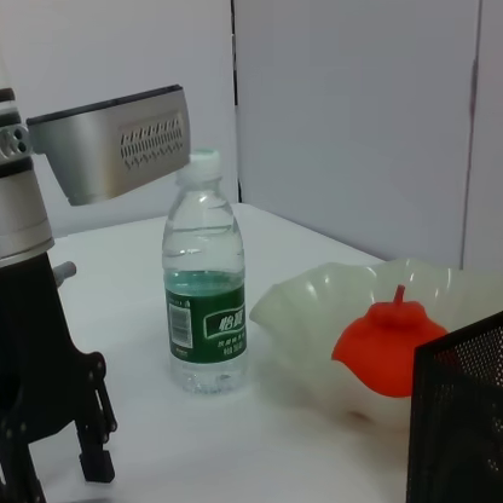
Planning a pinch grasp on the bottle at (206, 287): how wide is it? Reply in plain English.
From the image, the width of the bottle at (206, 287) is estimated at 0.059 metres.
How far off is the orange at (389, 346) from whoever took this picture? Reply in plain English.
The estimated depth of the orange at (389, 346) from the camera is 0.489 metres.
how far away is the bottle at (206, 287) from the camera in this shot
Reply in plain English.
The depth of the bottle at (206, 287) is 0.515 metres.
how long is the bottle at (206, 287)
Reply in plain English.
In the real world, the longest dimension of the bottle at (206, 287) is about 0.178 metres.
